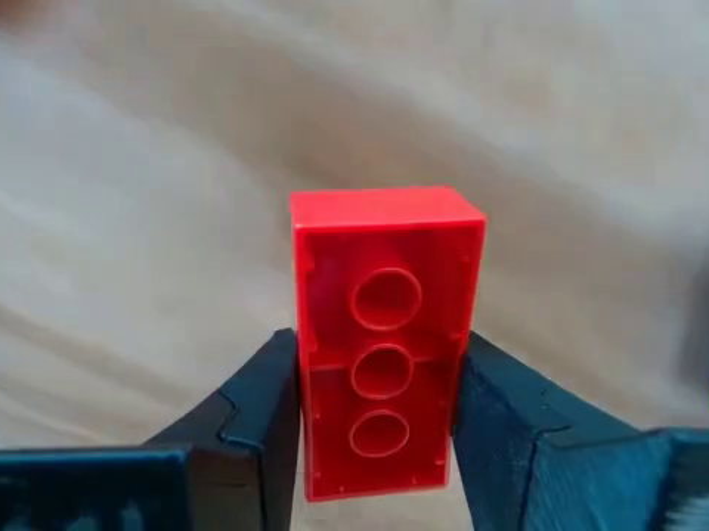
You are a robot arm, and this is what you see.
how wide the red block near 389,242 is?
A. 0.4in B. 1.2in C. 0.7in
B
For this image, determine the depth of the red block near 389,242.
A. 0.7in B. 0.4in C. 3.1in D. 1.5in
C
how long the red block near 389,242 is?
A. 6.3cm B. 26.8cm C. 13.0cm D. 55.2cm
A
